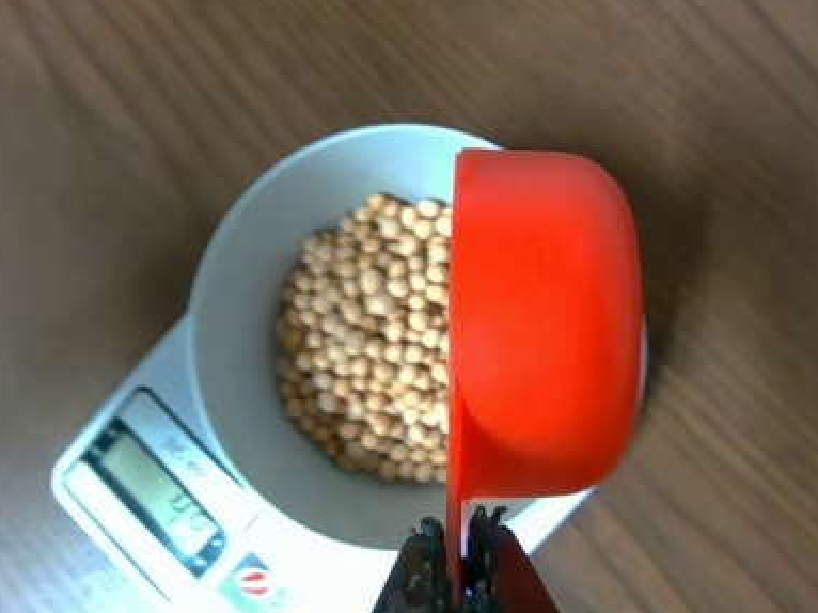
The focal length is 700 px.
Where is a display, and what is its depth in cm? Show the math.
Location: (186, 528)
Endpoints: (110, 446), (204, 548)
Apparent size = √((204 - 110)² + (548 - 446)²) = 139 px
True size ≈ 5.4 cm
Distance = focal length × true size / apparent size = 700 × 5.4 / 139 = 27.2 cm
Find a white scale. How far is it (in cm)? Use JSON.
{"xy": [268, 586], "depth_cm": 25.7}
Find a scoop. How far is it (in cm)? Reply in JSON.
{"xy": [543, 362], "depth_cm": 9.0}
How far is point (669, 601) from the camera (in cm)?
26.1
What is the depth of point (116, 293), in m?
0.288
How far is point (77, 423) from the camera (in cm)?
28.7
